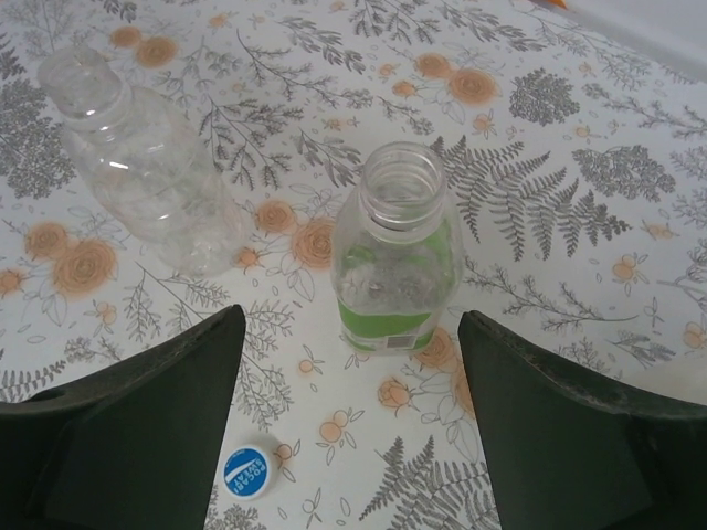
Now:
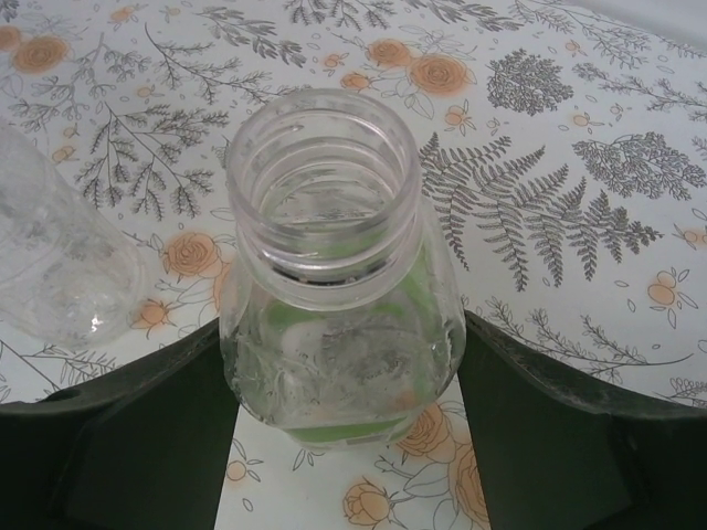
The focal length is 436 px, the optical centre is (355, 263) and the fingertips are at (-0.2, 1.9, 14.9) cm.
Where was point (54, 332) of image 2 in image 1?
[180, 265]
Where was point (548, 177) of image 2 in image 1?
[549, 176]
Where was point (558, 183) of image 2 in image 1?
[556, 182]
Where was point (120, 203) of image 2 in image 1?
[222, 175]
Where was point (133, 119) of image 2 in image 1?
[229, 110]
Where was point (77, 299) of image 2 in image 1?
[203, 243]
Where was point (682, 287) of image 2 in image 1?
[639, 267]
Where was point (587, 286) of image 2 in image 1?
[567, 261]
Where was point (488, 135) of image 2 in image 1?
[506, 140]
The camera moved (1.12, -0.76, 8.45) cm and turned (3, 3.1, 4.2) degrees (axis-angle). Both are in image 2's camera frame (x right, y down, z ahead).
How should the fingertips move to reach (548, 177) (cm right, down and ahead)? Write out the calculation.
In image 1: (549, 176)
Lens distortion: small
Without the rotation = (549, 176) rotated by (-3, -3.1, -4.2) degrees = (514, 188)
Shift in x = 514 - 548 = -34 px
Pixels from centre = 514 - 355 = 159 px
Depth = (focal length × move right - pixels from centre × move ahead) / shift = (436 × 1.12 - 159 × 8.45) / (-34) = (488.32 - 1343.55) / (-34) = -855.23 / (-34) = 25.2 cm
Right of the camera = (x - centre x) × depth / focal length = (548 - 355) × 25.2 / 436 = 11.2 cm
Down from the camera = (y - centre y) × depth / focal length = (177 - 263) × 25.2 / 436 = -5.0 cm
From the fingertips = (right, down, depth) - fingertips = (11.2, -5.0, 25.2) - (-0.2, 1.9, 14.9) = (11.4, -6.9, 10.3) cm
Between the fingers? no
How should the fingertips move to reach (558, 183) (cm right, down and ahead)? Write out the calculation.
In image 1: (556, 182)
Lens distortion: small
Without the rotation = (556, 182) rotated by (-3, -3.1, -4.2) degrees = (521, 194)
Shift in x = 521 - 558 = -37 px
Pixels from centre = 521 - 355 = 166 px
Depth = (focal length × move right - pixels from centre × move ahead) / shift = (436 × 1.12 - 166 × 8.45) / (-37) = (488.32 - 1402.7) / (-37) = -914.38 / (-37) = 24.7 cm
Right of the camera = (x - centre x) × depth / focal length = (558 - 355) × 24.7 / 436 = 11.5 cm
Down from the camera = (y - centre y) × depth / focal length = (183 - 263) × 24.7 / 436 = -4.5 cm
From the fingertips = (right, down, depth) - fingertips = (11.5, -4.5, 24.7) - (-0.2, 1.9, 14.9) = (11.7, -6.4, 9.8) cm
Between the fingers? no
